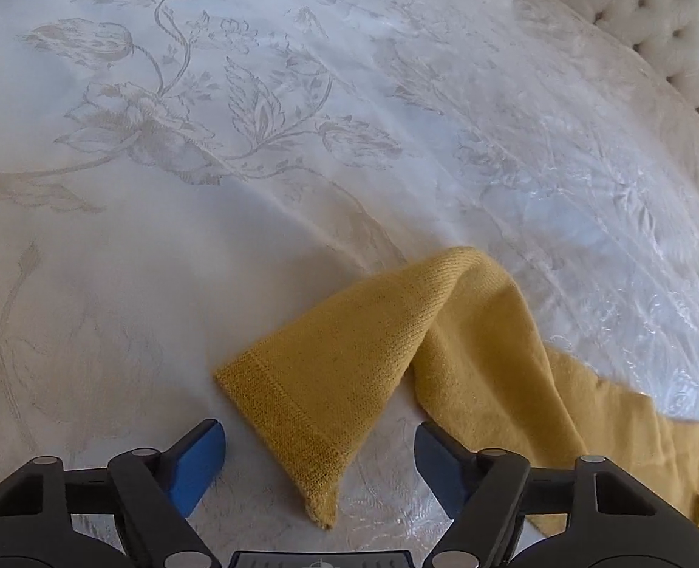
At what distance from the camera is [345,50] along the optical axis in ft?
1.108

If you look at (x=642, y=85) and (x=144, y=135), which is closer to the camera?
(x=144, y=135)

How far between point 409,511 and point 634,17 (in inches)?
65.16

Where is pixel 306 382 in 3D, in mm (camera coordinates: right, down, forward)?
(-14, 32, 146)

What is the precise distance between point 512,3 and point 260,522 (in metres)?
1.210

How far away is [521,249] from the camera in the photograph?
11.18 inches

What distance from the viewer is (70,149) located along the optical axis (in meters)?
0.157

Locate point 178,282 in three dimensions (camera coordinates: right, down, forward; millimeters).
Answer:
(-61, -1, 155)

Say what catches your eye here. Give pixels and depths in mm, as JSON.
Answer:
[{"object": "white bedspread", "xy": [143, 284], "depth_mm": 146}]

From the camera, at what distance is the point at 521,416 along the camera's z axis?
0.611 ft

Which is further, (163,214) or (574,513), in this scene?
(163,214)

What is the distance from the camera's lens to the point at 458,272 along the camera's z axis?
190mm

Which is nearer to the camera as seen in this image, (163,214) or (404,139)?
(163,214)

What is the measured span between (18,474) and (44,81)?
0.182m

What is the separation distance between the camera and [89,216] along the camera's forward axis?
148 mm

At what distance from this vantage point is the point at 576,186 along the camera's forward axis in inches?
15.47

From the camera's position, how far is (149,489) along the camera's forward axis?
7.5 centimetres

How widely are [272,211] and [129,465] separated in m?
0.136
